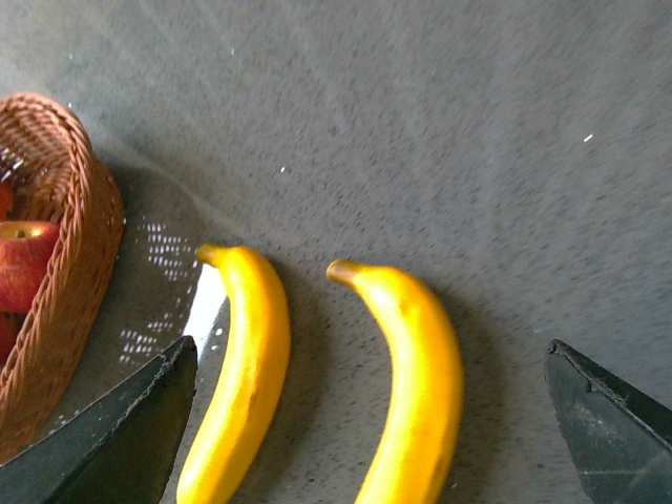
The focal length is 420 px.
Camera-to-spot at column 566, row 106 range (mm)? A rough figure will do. 271 millimeters
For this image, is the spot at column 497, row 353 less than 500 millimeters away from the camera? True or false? True
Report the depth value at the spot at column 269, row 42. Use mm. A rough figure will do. 357 millimeters
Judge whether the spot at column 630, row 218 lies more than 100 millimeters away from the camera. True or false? True
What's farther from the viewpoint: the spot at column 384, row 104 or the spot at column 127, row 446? The spot at column 384, row 104
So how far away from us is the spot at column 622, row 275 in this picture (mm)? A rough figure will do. 235 millimeters
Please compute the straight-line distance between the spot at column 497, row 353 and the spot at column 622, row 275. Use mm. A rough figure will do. 82 millimeters
